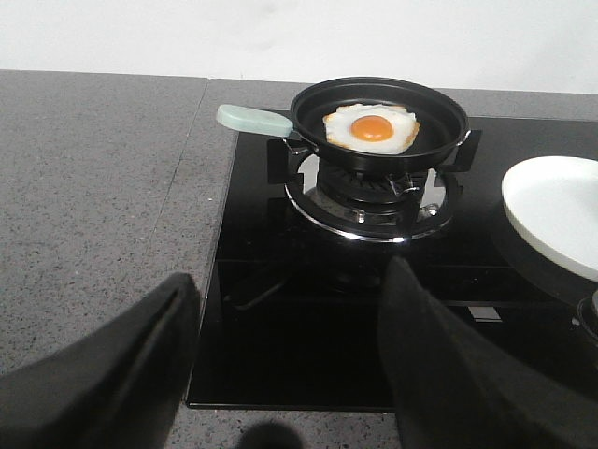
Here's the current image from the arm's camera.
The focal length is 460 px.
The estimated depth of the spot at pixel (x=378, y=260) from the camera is 40 centimeters.
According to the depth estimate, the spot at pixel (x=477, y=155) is 55 centimeters from the camera.
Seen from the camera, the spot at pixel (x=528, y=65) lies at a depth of 69 centimeters.
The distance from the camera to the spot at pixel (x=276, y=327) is 34 centimeters.
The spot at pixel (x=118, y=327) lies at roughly 9 centimeters from the camera.
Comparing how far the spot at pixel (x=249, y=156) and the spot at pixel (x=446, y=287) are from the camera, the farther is the spot at pixel (x=249, y=156).
